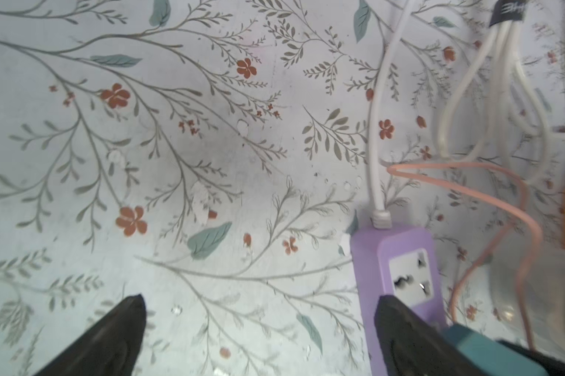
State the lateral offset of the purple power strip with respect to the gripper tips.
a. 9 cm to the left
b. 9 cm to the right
b.
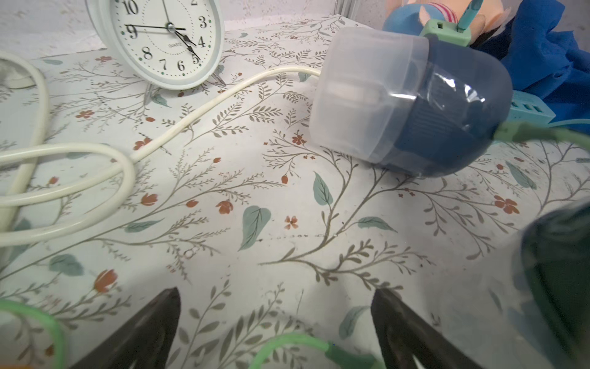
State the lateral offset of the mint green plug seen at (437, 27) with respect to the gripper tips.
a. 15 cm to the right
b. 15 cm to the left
a.
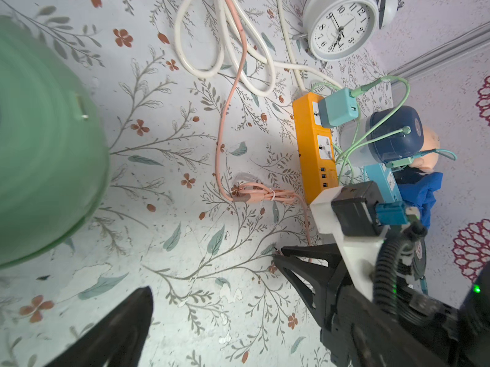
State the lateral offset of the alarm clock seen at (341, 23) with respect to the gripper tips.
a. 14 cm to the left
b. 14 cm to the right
b.
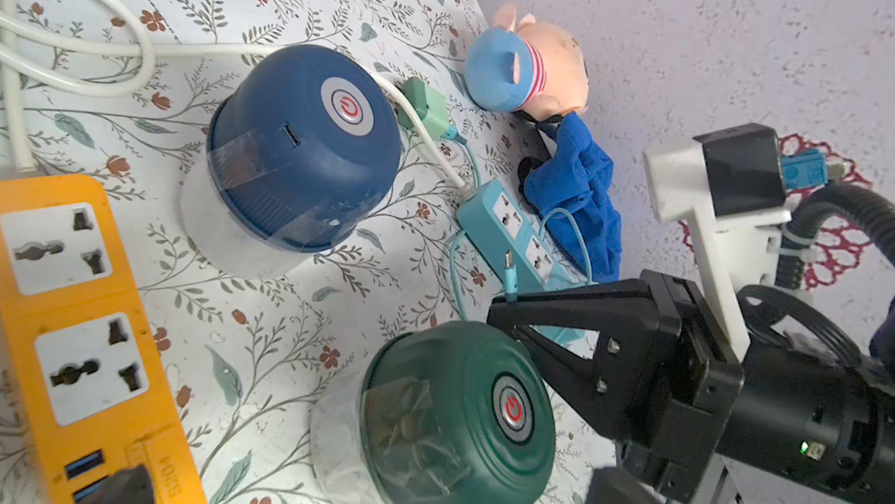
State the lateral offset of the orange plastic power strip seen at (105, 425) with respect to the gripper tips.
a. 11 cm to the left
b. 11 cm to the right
a.
